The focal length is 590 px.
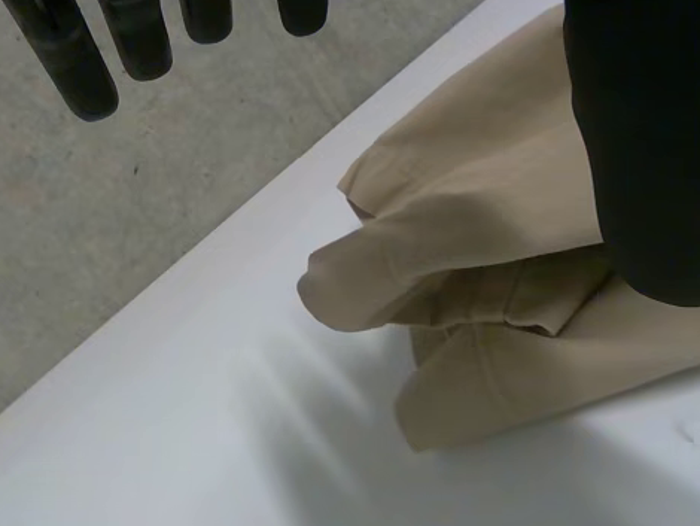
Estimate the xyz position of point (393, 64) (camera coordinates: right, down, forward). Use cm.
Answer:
(5.0, -22.8, 66.4)

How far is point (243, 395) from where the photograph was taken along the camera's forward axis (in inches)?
12.89

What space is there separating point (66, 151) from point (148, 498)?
1.233 ft

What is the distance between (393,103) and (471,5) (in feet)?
0.665

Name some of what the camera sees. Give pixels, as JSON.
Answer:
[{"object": "shorts", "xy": [477, 246]}]

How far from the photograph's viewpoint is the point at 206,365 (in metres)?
0.381

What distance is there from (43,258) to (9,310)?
0.061 metres

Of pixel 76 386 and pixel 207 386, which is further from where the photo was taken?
pixel 76 386

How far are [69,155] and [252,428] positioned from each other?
0.385 meters

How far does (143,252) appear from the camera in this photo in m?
0.597

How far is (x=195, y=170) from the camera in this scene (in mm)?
600

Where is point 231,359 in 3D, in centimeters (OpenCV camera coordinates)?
(-7.5, 6.1, 36.7)

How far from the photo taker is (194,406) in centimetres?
35.0

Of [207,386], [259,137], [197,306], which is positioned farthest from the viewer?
[259,137]

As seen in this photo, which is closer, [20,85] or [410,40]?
[20,85]

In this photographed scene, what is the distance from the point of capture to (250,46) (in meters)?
0.596

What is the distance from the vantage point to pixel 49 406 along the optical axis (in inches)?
19.62

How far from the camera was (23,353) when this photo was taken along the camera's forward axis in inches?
22.47
